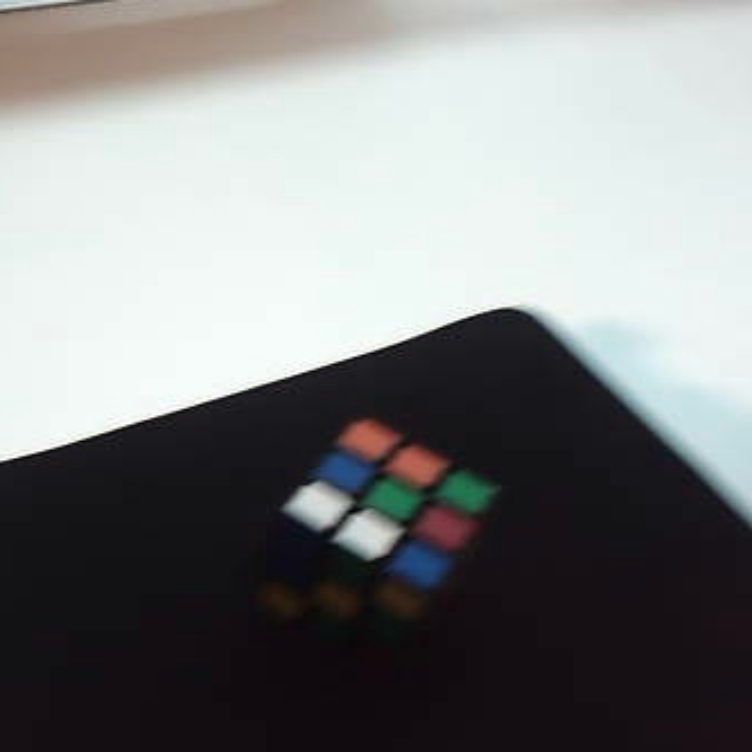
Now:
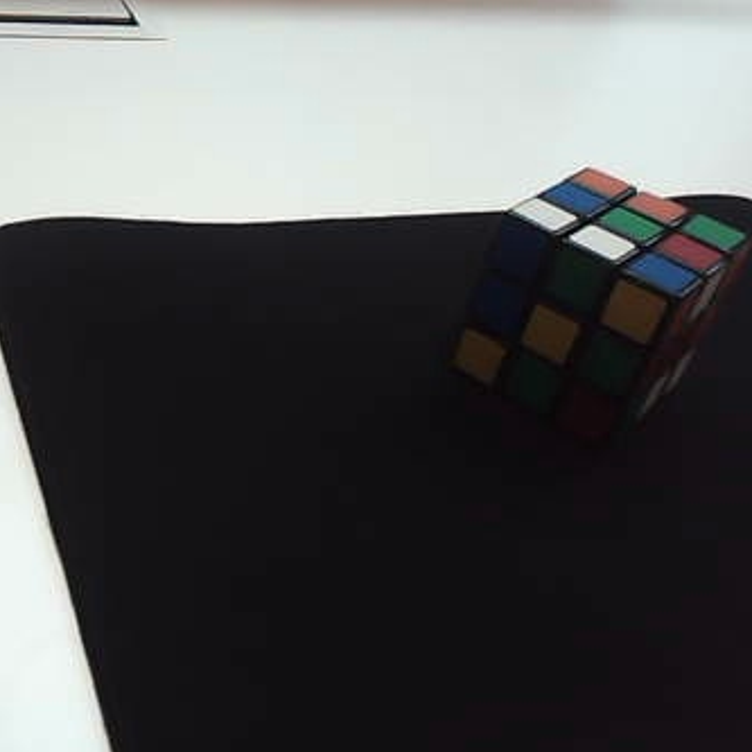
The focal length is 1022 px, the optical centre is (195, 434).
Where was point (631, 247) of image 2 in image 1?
[392, 532]
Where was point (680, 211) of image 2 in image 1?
[438, 467]
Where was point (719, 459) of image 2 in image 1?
[488, 666]
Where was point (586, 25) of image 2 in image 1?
[368, 66]
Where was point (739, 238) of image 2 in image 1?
[487, 494]
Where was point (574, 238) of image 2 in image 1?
[341, 534]
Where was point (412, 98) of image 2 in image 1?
[204, 217]
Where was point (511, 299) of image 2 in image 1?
[298, 571]
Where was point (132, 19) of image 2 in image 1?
out of view
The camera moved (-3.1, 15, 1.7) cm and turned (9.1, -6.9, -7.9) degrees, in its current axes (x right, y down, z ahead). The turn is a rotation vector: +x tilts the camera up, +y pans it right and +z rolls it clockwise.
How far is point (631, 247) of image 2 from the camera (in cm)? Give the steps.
Match in image 1: (392, 532)
Lens distortion: small
Corrected for the turn = (392, 532) rotated by (-9.1, 6.9, 7.9) degrees = (503, 742)
Shift in y = 742 − 247 = 495 px
Pixels from centre = 742 − 434 = 308 px
Depth = (focal length × move down − pixels from centre × move ahead) / shift = (1022 × 15 − 308 × 1.7) / 495 = (15330 − 523.6) / 495 = 14806.4 / 495 = 29.9 cm
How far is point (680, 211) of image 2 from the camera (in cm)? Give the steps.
Match in image 1: (438, 467)
Lens distortion: small
Corrected for the turn = (438, 467) rotated by (-9.1, 6.9, 7.9) degrees = (560, 680)
Shift in y = 680 − 211 = 469 px
Pixels from centre = 680 − 434 = 246 px
Depth = (focal length × move down − pixels from centre × move ahead) / shift = (1022 × 15 − 246 × 1.7) / 469 = (15330 − 418.2) / 469 = 14911.8 / 469 = 31.8 cm
